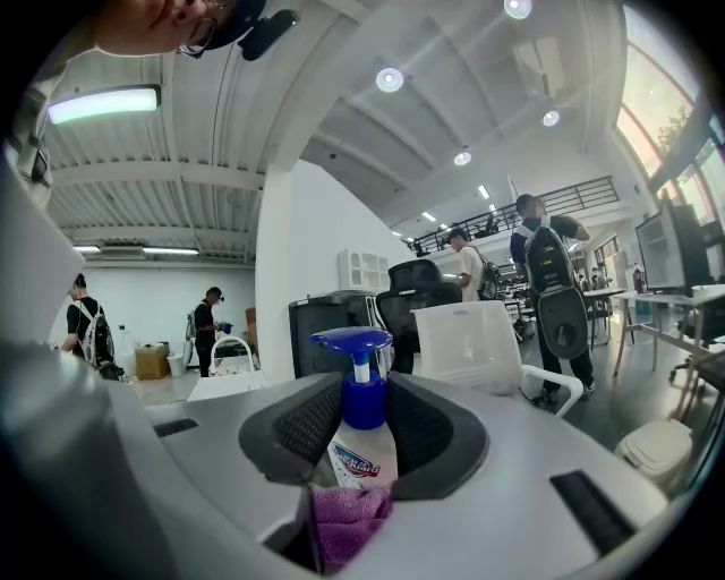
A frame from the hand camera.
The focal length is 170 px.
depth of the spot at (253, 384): 89 centimetres
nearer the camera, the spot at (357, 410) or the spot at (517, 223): the spot at (357, 410)
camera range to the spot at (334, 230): 274 centimetres
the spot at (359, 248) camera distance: 302 centimetres
